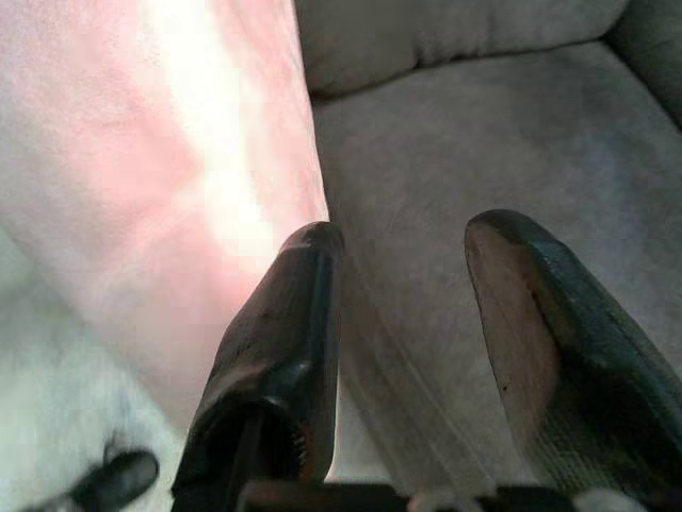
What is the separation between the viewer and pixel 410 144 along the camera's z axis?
0.442 m

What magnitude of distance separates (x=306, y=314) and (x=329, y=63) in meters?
0.371

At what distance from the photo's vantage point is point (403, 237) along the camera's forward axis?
42.1 centimetres

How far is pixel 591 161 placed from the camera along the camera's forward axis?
491mm

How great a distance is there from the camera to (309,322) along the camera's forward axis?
64 mm

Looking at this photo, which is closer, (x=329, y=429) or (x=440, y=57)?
(x=329, y=429)

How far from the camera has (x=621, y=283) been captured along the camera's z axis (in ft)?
1.445

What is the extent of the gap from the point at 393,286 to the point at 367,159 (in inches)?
5.12

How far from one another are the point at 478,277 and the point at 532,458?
0.037 meters

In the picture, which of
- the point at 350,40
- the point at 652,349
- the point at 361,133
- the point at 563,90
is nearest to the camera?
the point at 652,349

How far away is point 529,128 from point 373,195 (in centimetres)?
20.4

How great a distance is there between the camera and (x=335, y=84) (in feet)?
1.346

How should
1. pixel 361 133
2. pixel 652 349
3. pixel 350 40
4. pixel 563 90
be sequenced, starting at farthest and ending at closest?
pixel 563 90, pixel 361 133, pixel 350 40, pixel 652 349

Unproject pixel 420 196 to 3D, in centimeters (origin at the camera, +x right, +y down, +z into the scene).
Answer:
(8.1, -4.8, 42.8)

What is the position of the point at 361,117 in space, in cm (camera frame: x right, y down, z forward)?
(2.3, -13.1, 44.4)

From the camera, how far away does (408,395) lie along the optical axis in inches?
17.24

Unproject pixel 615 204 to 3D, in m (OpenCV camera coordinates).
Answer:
(0.308, -0.045, 0.477)

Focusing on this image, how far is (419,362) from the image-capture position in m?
0.418

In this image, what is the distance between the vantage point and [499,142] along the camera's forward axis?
46.2 cm

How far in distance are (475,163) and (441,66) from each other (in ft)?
0.383

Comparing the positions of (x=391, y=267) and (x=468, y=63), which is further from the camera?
(x=468, y=63)

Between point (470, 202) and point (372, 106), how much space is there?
0.461 ft

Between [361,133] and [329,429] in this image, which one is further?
[361,133]
